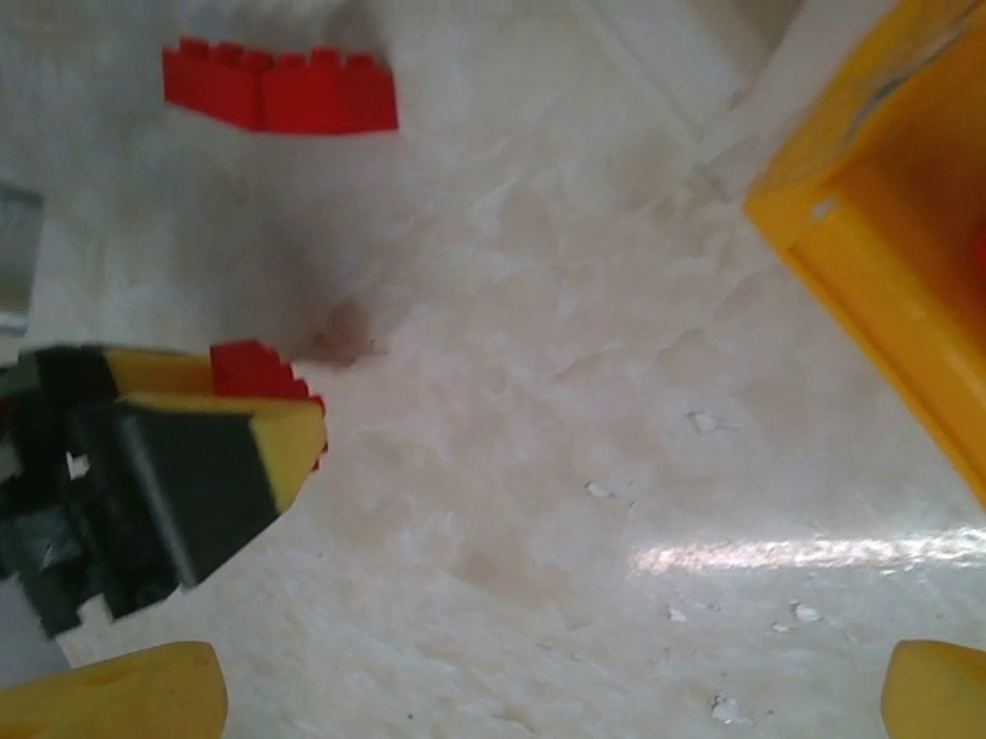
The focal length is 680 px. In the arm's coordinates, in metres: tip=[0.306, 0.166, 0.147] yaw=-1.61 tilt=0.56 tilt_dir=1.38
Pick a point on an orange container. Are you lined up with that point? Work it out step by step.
Orange container: pixel (895, 291)
Where the gripper would land: (791, 395)
Offset right in the image ≈ 0.026 m
Offset up in the image ≈ 0.041 m
Image right, in the arm's axes = (cos(yaw), sin(yaw)) = (cos(-1.61), sin(-1.61)) = (-0.039, -0.999)
Image up, in the arm's axes = (-sin(yaw), cos(yaw)) = (0.999, -0.039)
Move = offset right × image right + offset up × image up = 0.026 × (-0.039, -0.999) + 0.041 × (0.999, -0.039) = (0.040, -0.028) m
New position = tip + move = (0.306, 0.166) + (0.040, -0.028) = (0.346, 0.138) m
Length of the move = √(0.040² + (-0.028)²) = 0.049 m
Lined up (within 0.02 m)? 0.049 ≥ 0.02, so no
